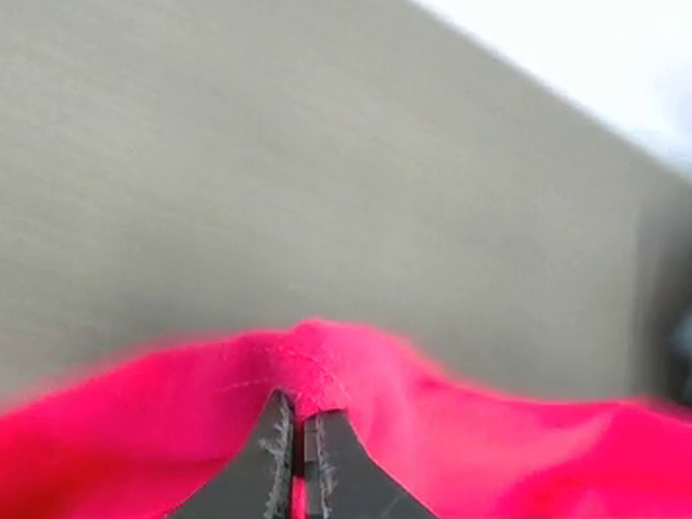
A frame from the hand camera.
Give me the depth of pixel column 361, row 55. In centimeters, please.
56.4 centimeters or so.
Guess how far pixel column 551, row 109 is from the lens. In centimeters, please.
It's about 67.7 centimeters away.
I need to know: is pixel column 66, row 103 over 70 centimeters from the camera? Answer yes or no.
no
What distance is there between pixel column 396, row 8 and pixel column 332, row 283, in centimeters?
Best guess: 23.0 centimeters.
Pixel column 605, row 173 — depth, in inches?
Roughly 27.7 inches.
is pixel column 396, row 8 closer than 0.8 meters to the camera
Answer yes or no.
yes
